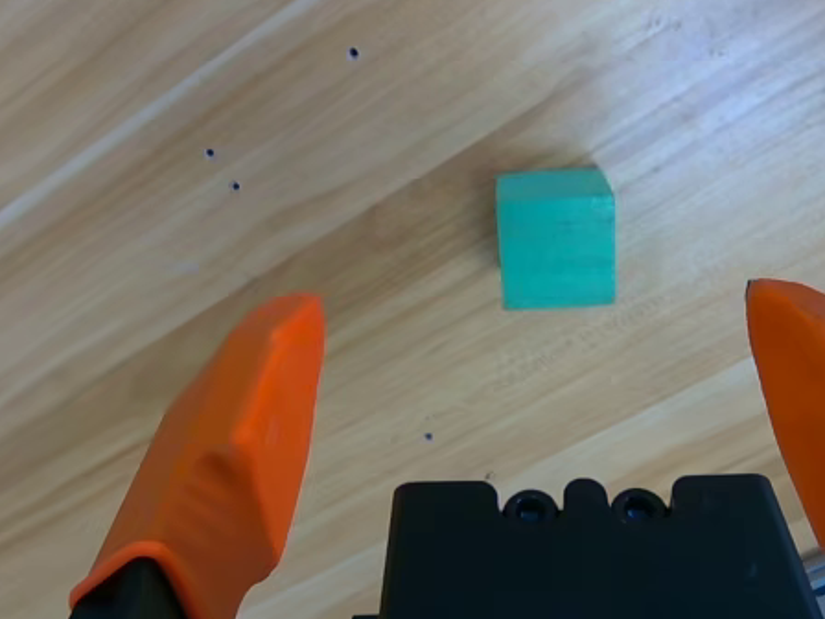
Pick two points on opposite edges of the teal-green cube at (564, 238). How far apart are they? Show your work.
Physical span ≈ 4.0 cm
Opposite edges: (497, 241), (613, 236)
Apparent span = √((613 - 497)² + (241 - 236)²) = 116 px
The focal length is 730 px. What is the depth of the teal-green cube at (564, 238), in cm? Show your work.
Depth = focal length · physical span / apparent span = 730 · 4.0 / 116 = 25.2 cm
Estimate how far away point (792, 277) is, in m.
0.297
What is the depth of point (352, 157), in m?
0.282
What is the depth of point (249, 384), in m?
0.106
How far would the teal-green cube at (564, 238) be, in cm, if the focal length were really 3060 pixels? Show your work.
Depth = focal length · physical span / apparent span = 3060 · 4.0 / 116 = 105.5 cm
